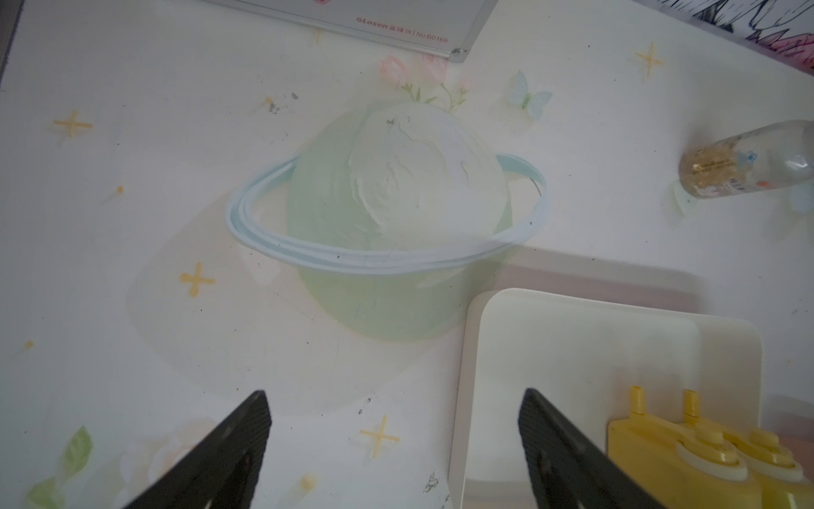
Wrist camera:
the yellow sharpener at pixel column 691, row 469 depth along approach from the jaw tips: 5.0 cm.
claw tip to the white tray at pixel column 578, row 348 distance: 24.1 cm.
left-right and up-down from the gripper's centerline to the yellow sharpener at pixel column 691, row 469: Right by 20.6 cm; down by 13.4 cm.
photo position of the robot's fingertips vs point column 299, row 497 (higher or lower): Higher.
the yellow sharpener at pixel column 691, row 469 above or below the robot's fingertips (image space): Below.
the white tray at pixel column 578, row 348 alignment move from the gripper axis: Right by 16.7 cm; down by 11.1 cm.
